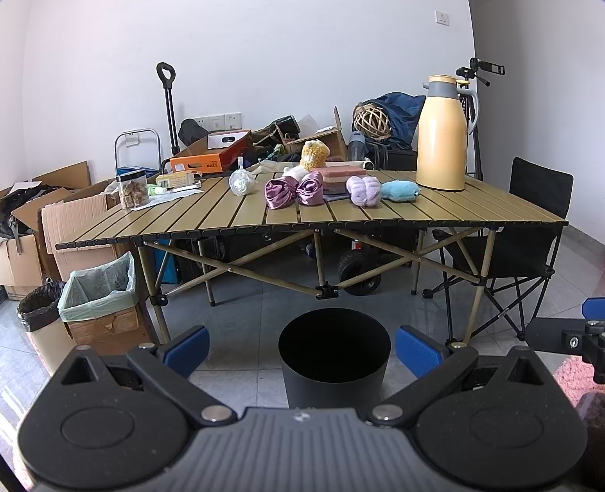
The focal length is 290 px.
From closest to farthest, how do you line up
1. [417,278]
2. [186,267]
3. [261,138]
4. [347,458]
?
[347,458]
[417,278]
[186,267]
[261,138]

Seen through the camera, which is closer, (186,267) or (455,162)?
(455,162)

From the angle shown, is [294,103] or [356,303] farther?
[294,103]

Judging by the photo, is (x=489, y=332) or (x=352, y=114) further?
(x=352, y=114)

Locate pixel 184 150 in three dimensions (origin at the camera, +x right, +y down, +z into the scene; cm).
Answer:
(-48.9, -39.7, 109.5)

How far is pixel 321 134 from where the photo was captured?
103.0 cm

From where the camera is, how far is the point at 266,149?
109.2cm

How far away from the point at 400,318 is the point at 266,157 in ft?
2.56

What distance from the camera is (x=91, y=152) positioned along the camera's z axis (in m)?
1.35

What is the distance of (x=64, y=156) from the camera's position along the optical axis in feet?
4.33

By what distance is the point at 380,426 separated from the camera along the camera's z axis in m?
0.05

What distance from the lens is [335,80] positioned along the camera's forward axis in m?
1.34

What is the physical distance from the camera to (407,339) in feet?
0.40

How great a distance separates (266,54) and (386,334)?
1.42 meters

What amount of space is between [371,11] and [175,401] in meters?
1.79

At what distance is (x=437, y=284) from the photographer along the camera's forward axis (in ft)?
3.87

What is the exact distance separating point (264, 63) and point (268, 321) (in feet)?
4.10

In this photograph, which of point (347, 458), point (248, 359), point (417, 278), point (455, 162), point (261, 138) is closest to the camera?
point (347, 458)

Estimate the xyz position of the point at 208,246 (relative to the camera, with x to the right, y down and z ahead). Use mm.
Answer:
(-355, 0, 1065)

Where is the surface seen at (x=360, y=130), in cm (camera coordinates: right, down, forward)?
(28.6, -57.8, 135.2)

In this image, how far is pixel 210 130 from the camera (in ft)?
4.62

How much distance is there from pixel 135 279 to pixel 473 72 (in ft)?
5.33

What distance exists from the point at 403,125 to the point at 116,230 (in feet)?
4.14
